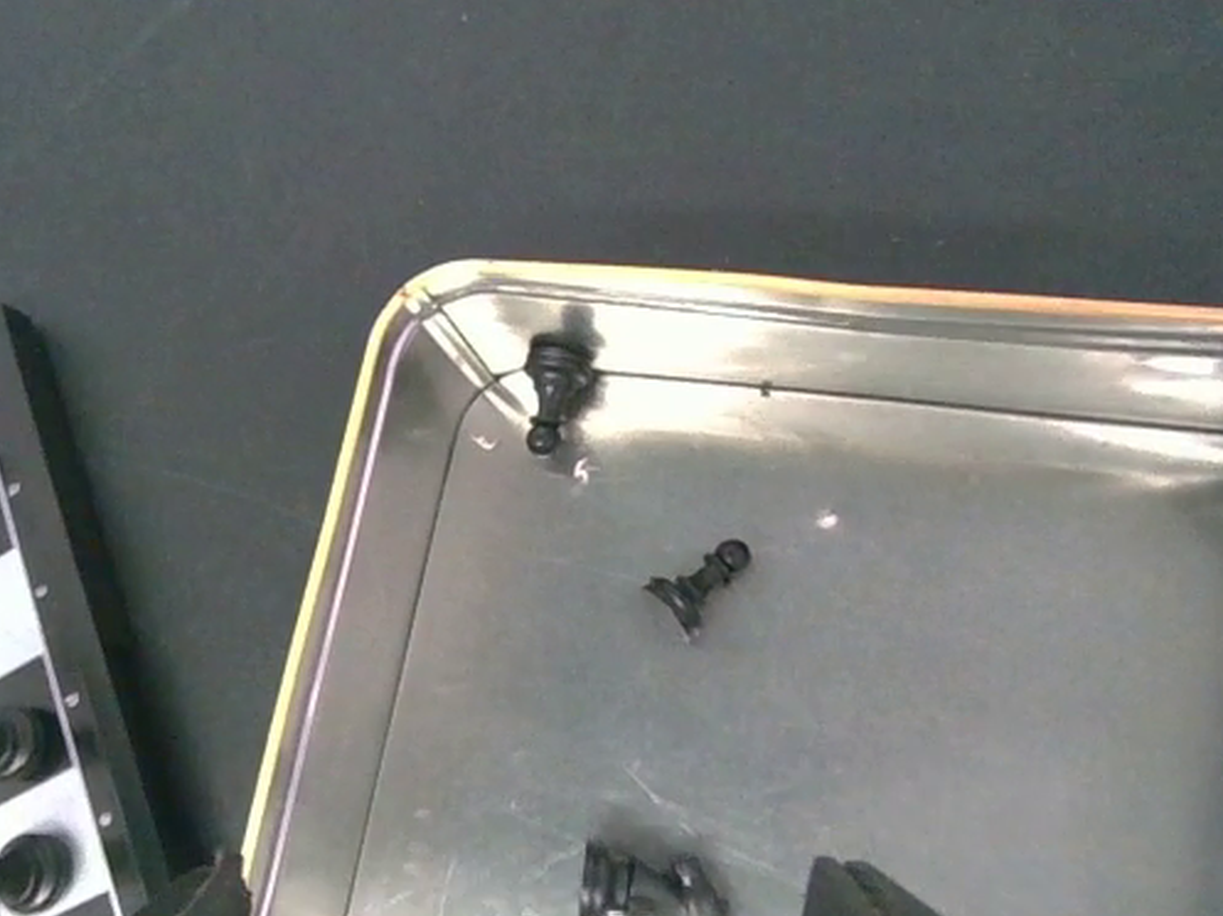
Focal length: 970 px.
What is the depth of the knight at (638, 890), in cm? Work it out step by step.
True size ≈ 3.0 cm
Opposite edges: (580, 881), (726, 905)
Size in pixels = √((726 − 580)² + (905 − 881)²) = 148 px
Depth = focal length × true size ÷ size in pixels = 970 × 3.0 ÷ 148 = 19.7 cm
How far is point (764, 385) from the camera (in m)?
0.22
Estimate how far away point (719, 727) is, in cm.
21.0
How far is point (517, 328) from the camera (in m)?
0.21
